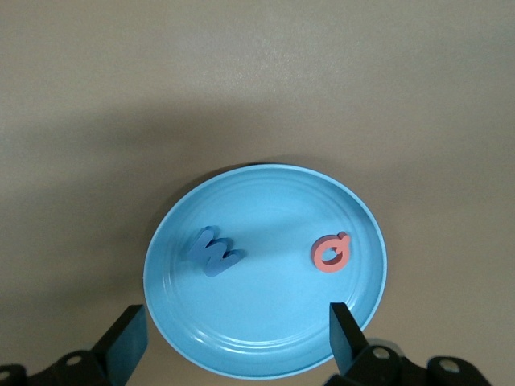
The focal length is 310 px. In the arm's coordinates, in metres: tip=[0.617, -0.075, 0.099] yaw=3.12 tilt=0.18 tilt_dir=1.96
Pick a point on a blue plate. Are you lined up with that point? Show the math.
Blue plate: pixel (249, 322)
Going straight down, the gripper lands at: (236, 232)
Error right in the picture ~ 0.009 m
Error up in the picture ~ -0.089 m
Picture right, in the arm's axes = (cos(yaw), sin(yaw)) = (cos(3.12), sin(3.12)) = (-1.000, 0.022)
Picture up, in the arm's axes = (-sin(yaw), cos(yaw)) = (-0.022, -1.000)
Move = error right * picture right + error up * picture up = 0.009 * (-1.000, 0.022) + (-0.089) * (-0.022, -1.000) = (-0.007, 0.089) m
Target = tip + move = (0.617, -0.075) + (-0.007, 0.089) = (0.610, 0.014) m
Distance to move = sqrt((-0.007)**2 + 0.089**2) = 0.089 m
Lined up (within 0.02 m)? 0.089 >= 0.02, so no
